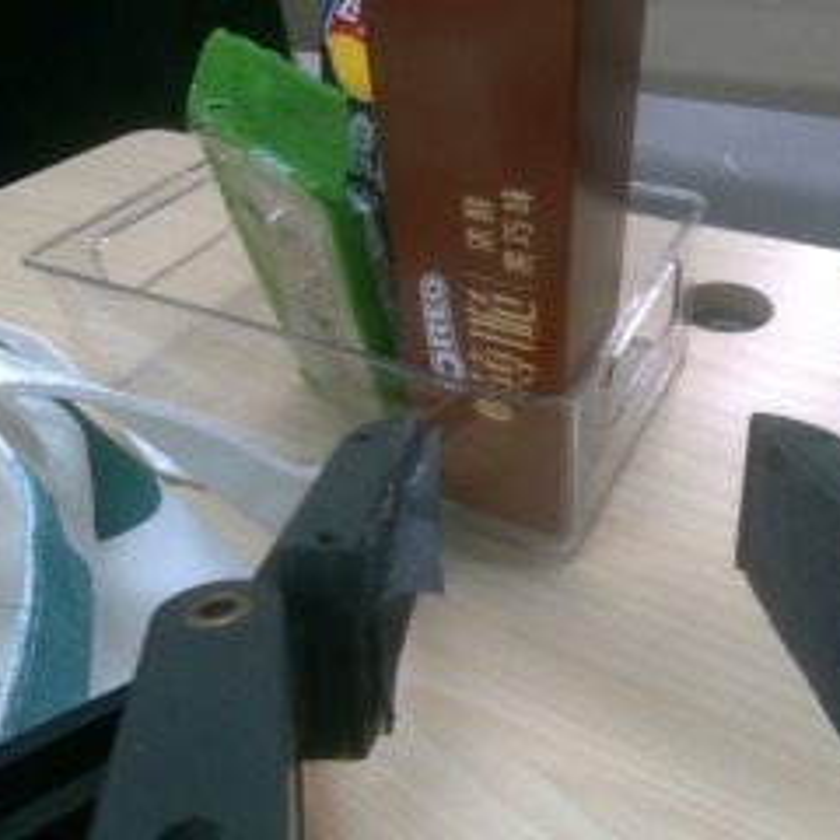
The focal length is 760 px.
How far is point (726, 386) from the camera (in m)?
0.35
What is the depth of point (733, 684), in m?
0.24
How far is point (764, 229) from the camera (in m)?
1.79
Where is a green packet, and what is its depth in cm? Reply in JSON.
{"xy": [264, 113], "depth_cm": 23.7}
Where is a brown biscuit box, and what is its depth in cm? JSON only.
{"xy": [502, 78], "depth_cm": 17.1}
